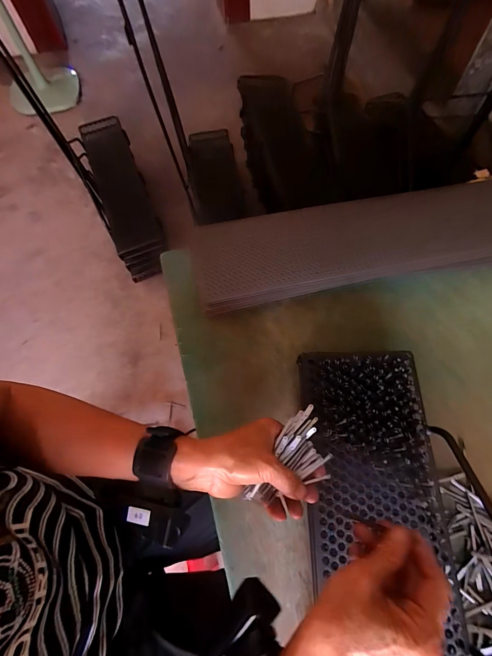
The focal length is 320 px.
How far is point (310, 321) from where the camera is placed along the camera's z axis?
488 millimetres

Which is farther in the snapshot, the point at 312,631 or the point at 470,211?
the point at 470,211

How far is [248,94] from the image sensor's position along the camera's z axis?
1147 mm

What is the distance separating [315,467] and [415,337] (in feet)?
0.919

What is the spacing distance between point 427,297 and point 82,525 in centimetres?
55.6

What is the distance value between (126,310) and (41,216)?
20.43 inches

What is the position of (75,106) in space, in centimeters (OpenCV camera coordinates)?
(-70.8, -93.0, 148.0)

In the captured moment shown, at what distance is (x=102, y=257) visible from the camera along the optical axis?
125.3cm

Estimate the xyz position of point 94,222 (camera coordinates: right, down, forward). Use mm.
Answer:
(-556, -383, 1269)

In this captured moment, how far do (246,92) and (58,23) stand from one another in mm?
957

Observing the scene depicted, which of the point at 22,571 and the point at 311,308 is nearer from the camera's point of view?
the point at 22,571

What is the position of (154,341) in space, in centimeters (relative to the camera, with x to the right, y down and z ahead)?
(-29.5, 5.4, 109.4)

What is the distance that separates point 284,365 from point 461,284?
1.055 ft

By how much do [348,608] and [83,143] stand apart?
4.554 feet

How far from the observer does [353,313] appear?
48.9cm

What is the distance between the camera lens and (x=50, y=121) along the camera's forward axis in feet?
2.912

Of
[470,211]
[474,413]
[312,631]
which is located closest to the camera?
[312,631]

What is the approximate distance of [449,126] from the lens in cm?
104.5

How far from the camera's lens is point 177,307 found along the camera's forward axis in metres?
0.496

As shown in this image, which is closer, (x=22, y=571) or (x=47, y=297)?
(x=22, y=571)

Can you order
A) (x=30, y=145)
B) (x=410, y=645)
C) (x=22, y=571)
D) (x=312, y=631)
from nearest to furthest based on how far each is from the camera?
(x=410, y=645)
(x=312, y=631)
(x=22, y=571)
(x=30, y=145)

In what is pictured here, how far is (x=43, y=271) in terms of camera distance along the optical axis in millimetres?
1240

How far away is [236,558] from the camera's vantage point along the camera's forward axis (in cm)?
35.9
